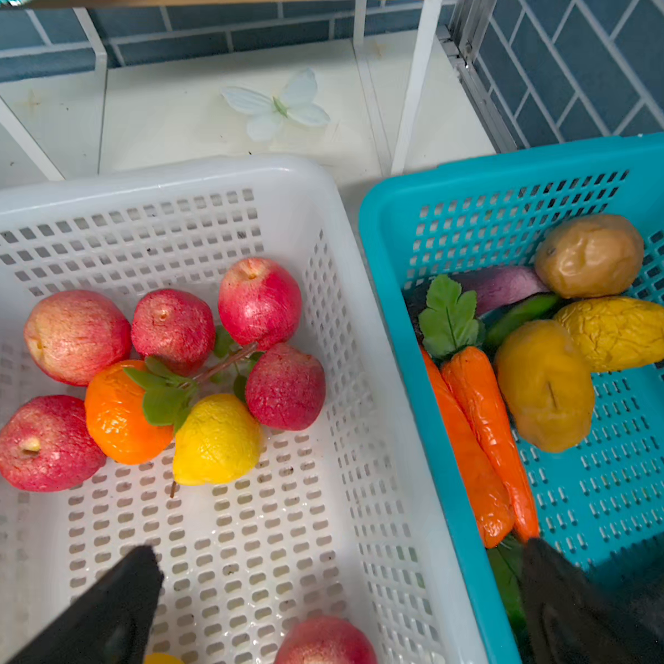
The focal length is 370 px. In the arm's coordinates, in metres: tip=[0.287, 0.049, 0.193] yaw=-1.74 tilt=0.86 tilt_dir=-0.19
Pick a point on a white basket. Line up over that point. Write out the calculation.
White basket: pixel (139, 180)
Where the gripper would land: (324, 529)
Error right in the picture ≈ -0.114 m
Error up in the picture ≈ 0.186 m
Picture right, in the arm's axes = (cos(yaw), sin(yaw)) = (cos(-1.74), sin(-1.74)) = (-0.168, -0.986)
Picture up, in the arm's axes = (-sin(yaw), cos(yaw)) = (0.986, -0.168)
Move = error right × picture right + error up × picture up = -0.114 × (-0.168, -0.986) + 0.186 × (0.986, -0.168) = (0.203, 0.081) m
Target = tip + move = (0.287, 0.049) + (0.203, 0.081) = (0.490, 0.130) m
Length of the move = √(0.203² + 0.081²) = 0.219 m
Lined up to begin with (within 0.02 m)? 0.219 ≥ 0.02, so no
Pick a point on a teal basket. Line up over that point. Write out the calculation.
Teal basket: pixel (541, 156)
Where the gripper would land: (324, 529)
Error right in the picture ≈ 0.145 m
Error up in the picture ≈ 0.218 m
Picture right, in the arm's axes = (cos(yaw), sin(yaw)) = (cos(-1.74), sin(-1.74)) = (-0.168, -0.986)
Picture up, in the arm's axes = (-sin(yaw), cos(yaw)) = (0.986, -0.168)
Move = error right × picture right + error up × picture up = 0.145 × (-0.168, -0.986) + 0.218 × (0.986, -0.168) = (0.191, -0.180) m
Target = tip + move = (0.287, 0.049) + (0.191, -0.180) = (0.478, -0.131) m
Length of the move = √(0.191² + (-0.180)²) = 0.262 m
Lined up to begin with (within 0.02 m)? 0.262 ≥ 0.02, so no
